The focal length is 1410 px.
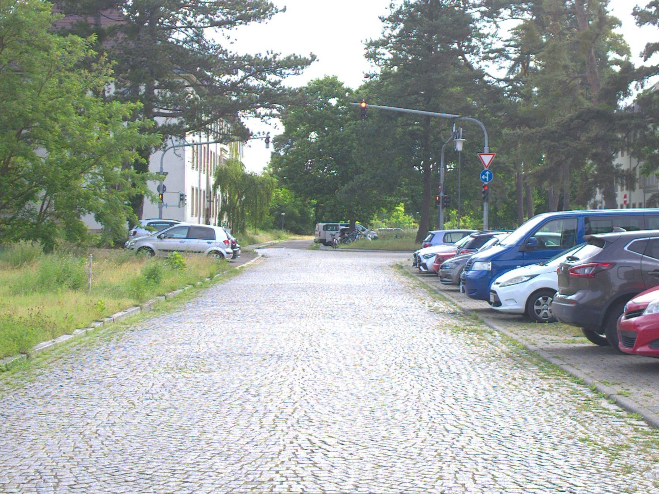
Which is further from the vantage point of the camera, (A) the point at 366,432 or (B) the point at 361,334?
(B) the point at 361,334

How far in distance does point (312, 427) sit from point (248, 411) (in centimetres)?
96

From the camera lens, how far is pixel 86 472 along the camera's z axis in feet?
29.1

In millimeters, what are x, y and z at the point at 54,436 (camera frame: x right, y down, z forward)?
(-2036, 1398, 10434)

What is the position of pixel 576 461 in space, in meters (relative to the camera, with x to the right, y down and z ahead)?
(1.70, 1.47, 9.73)

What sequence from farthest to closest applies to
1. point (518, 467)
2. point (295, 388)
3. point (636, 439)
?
point (295, 388), point (636, 439), point (518, 467)

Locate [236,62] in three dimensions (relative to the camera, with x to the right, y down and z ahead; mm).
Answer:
(-4867, -9566, 73707)

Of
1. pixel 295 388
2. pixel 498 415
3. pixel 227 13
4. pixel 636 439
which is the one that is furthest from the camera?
pixel 227 13

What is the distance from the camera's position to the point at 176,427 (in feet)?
35.5

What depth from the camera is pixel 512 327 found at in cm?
2372

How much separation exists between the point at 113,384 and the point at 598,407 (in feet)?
15.3

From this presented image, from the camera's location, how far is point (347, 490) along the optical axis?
324 inches

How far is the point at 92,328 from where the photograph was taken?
20144mm

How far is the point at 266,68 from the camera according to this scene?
7102cm

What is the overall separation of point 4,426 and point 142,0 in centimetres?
5792

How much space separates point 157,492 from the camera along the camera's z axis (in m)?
8.11

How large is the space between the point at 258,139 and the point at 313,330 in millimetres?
47955

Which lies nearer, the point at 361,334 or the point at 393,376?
the point at 393,376

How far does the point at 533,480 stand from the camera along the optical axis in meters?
8.80

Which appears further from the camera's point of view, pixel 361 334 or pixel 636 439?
pixel 361 334

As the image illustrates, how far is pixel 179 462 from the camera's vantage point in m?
9.06

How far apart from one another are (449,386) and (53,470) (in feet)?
19.1

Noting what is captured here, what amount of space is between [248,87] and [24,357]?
2200 inches
